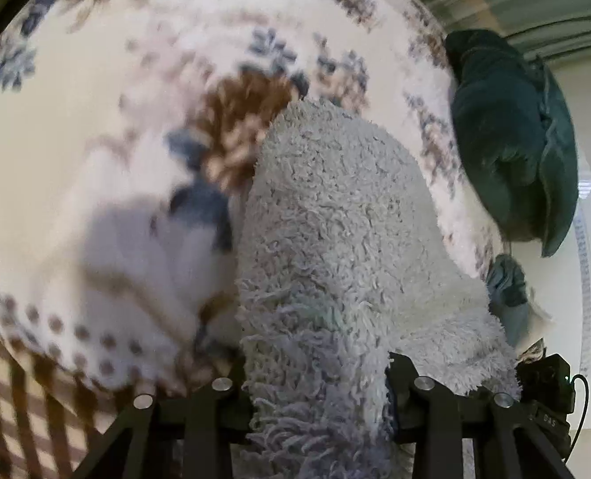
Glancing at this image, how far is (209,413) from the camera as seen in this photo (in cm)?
6.3

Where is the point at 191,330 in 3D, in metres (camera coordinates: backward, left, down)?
(-0.167, 0.071, 0.060)

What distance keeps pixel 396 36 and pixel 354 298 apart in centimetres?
66.2

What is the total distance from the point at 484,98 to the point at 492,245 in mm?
380

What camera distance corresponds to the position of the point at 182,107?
192mm

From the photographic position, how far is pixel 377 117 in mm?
344

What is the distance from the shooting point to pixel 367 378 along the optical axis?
78 millimetres

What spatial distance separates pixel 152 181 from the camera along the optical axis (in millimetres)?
172

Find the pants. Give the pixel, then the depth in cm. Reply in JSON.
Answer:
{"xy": [341, 235], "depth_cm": 11.1}

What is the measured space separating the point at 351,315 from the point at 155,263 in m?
0.133

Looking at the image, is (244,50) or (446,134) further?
(446,134)

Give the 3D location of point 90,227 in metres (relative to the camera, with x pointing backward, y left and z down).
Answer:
(-0.142, 0.136, -0.011)

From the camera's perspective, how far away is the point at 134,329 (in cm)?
14.6

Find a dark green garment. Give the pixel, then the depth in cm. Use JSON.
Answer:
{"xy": [509, 147], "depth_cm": 43.6}

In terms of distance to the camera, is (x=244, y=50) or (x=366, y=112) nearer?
(x=244, y=50)

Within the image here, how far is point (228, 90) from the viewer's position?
0.718ft

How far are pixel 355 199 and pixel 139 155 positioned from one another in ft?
0.511

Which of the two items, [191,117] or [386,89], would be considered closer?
[191,117]

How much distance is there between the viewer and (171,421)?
0.202 ft
